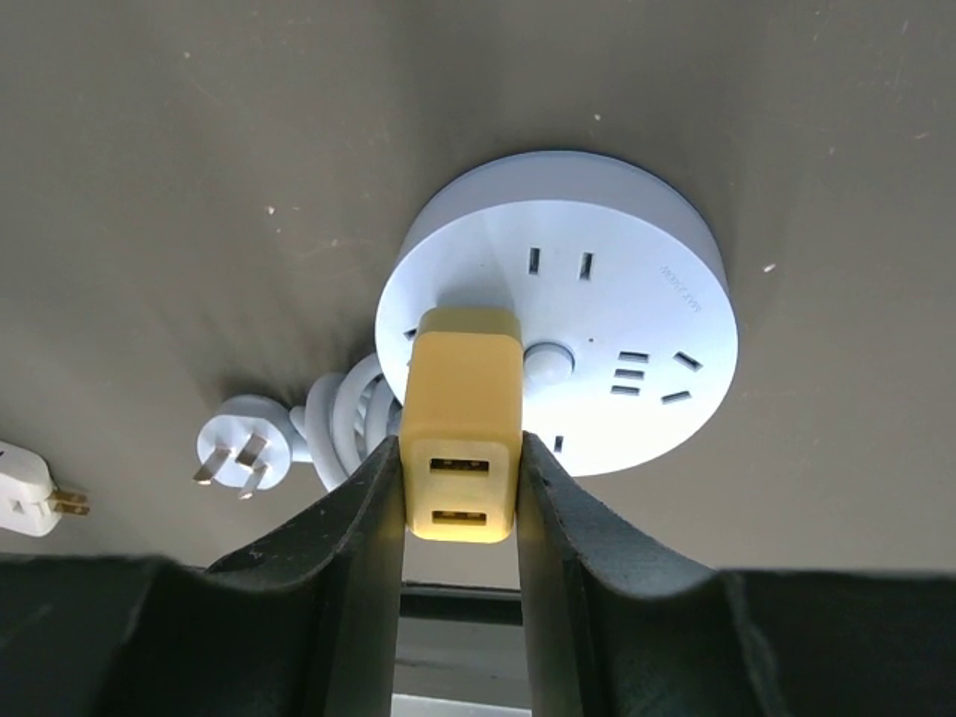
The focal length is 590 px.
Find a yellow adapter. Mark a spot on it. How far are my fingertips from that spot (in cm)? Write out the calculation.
Where the fingertips would meet: pixel (463, 443), depth ≈ 14.9 cm
Yellow adapter: pixel (459, 436), depth ≈ 12.2 cm
Forward = object depth - fingertip depth = 12.2 - 14.9 = -2.7 cm
Right of the fingertips ≈ 0.0 cm
Down from the fingertips ≈ -0.5 cm
Distance = √(forward² + right² + down²) = √((-2.7)² + 0.0² + (-0.5)²) = 2.7 cm
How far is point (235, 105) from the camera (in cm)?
15.9
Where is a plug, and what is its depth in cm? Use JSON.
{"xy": [35, 507], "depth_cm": 30.8}
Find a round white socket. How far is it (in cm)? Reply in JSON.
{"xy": [572, 239], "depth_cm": 13.8}
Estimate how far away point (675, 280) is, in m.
0.142
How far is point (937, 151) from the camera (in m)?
0.140
